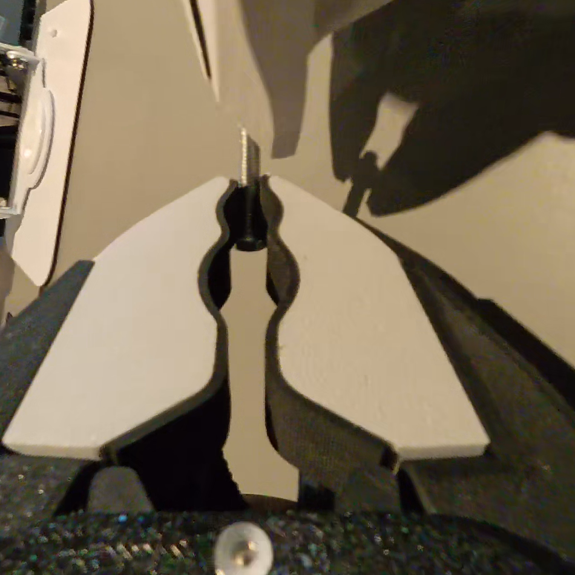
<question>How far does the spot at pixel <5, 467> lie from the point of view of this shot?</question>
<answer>About 6.2 centimetres from the camera.</answer>
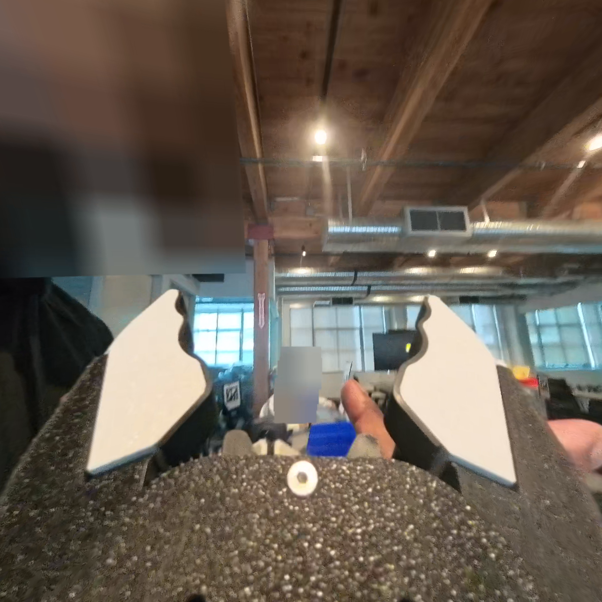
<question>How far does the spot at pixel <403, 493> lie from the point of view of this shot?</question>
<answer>About 4.7 centimetres from the camera.</answer>
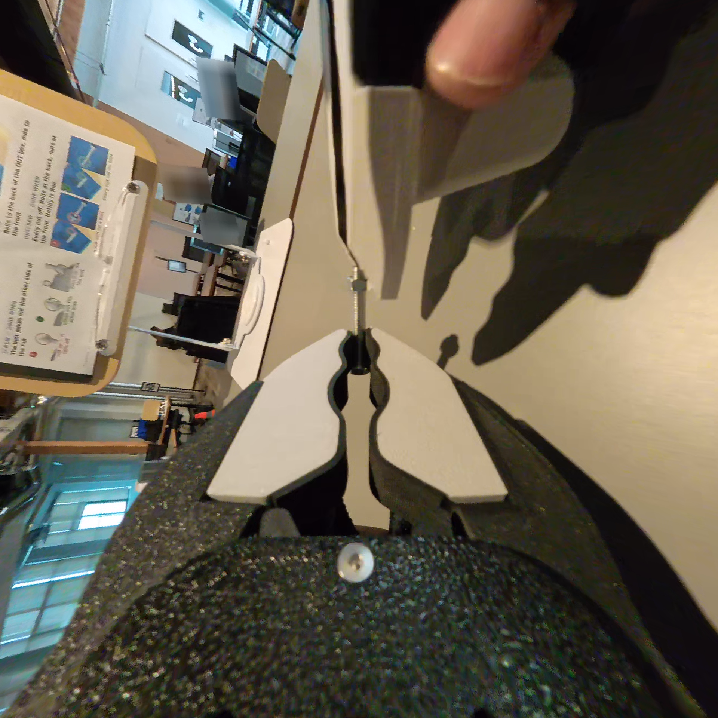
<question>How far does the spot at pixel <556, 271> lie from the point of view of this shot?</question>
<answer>About 11.4 centimetres from the camera.</answer>
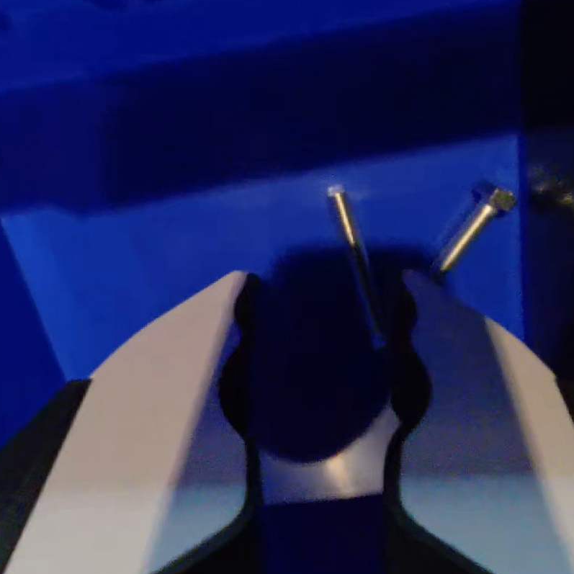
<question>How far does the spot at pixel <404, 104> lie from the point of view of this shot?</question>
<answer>About 13.8 centimetres from the camera.</answer>
